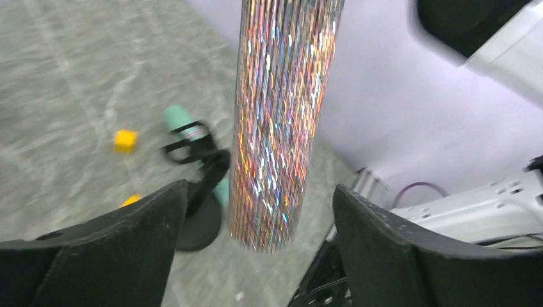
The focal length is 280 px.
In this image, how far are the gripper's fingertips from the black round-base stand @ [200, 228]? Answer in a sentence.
Right now, the black round-base stand @ [200, 228] is 30.4 cm from the gripper tips.
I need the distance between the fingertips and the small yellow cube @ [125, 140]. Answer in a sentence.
From the fingertips, the distance to the small yellow cube @ [125, 140] comes to 35.2 cm.
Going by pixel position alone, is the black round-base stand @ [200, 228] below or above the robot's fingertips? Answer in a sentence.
The black round-base stand @ [200, 228] appears below the robot's fingertips in the photo.
